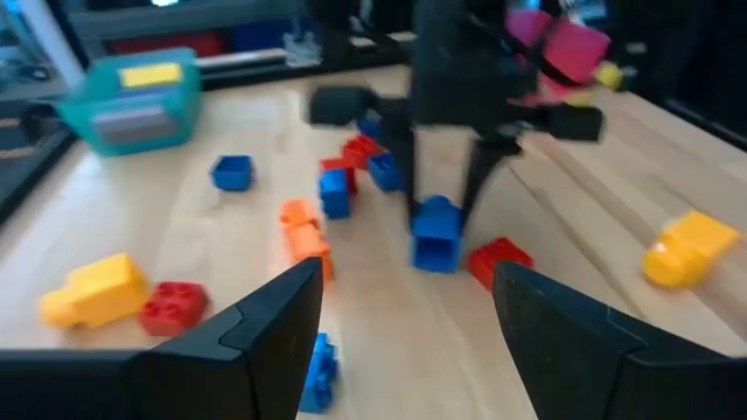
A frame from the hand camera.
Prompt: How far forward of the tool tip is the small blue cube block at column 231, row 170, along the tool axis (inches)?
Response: 10.7in

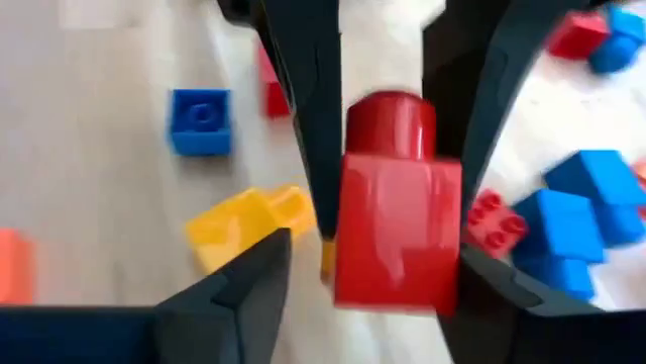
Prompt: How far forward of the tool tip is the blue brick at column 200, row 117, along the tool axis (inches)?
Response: 3.5in

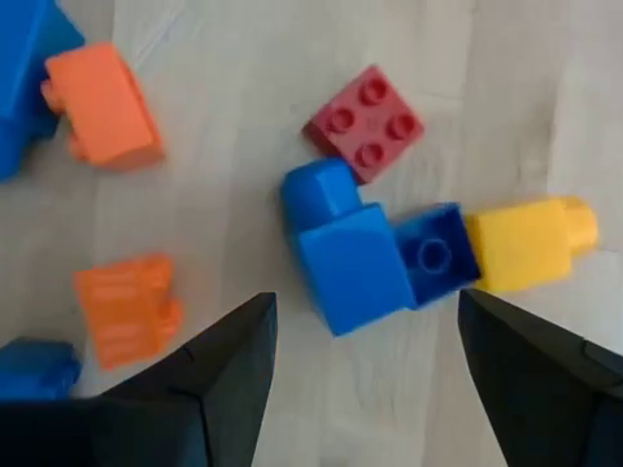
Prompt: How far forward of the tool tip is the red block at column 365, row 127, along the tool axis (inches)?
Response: 2.4in

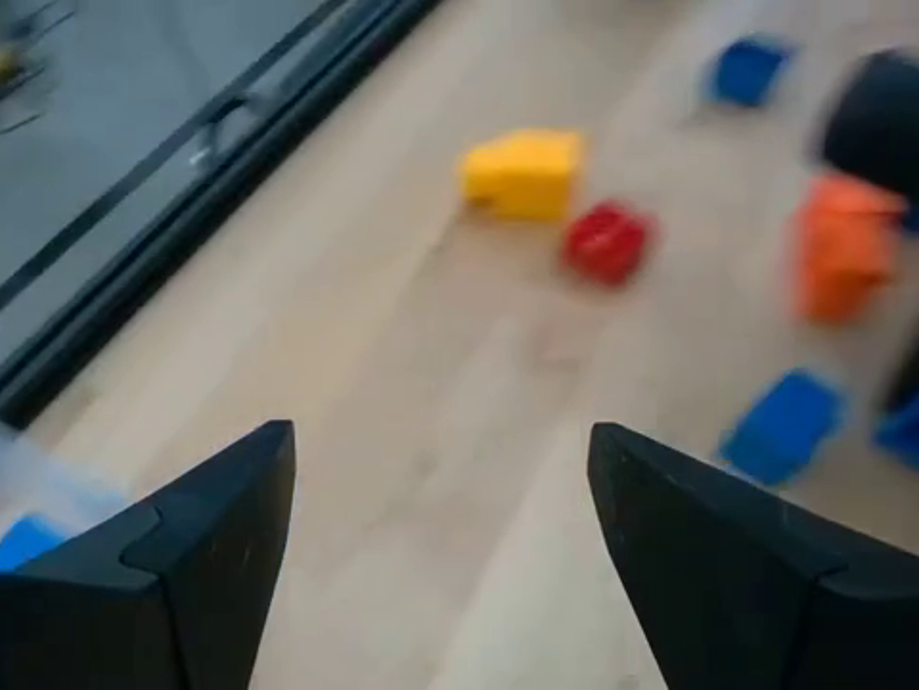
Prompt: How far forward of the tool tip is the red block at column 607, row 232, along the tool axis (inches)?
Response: 7.7in

